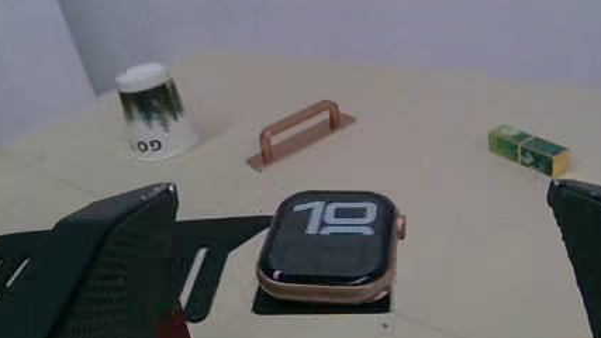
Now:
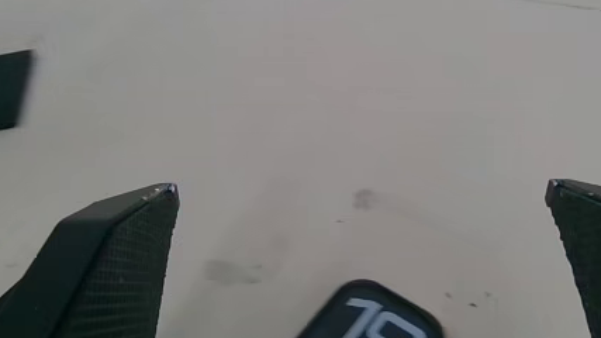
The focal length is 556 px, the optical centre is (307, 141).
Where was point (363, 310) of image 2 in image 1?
moved
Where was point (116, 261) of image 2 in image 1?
on the gripper
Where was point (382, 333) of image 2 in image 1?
moved
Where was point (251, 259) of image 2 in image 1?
out of view
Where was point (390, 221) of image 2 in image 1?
out of view
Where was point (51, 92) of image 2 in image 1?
out of view
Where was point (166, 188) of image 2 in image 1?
on the gripper
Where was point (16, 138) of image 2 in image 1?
out of view
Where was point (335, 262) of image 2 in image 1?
out of view
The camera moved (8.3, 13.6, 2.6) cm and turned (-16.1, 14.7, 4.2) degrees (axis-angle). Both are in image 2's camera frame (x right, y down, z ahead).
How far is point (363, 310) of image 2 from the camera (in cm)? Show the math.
Same point in image 1: it moved, so can't triangulate
Depth: about 15.2 cm
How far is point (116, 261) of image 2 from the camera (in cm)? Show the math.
Same point in image 1: it moves with the camera, so can't triangulate
Depth: about 7.4 cm
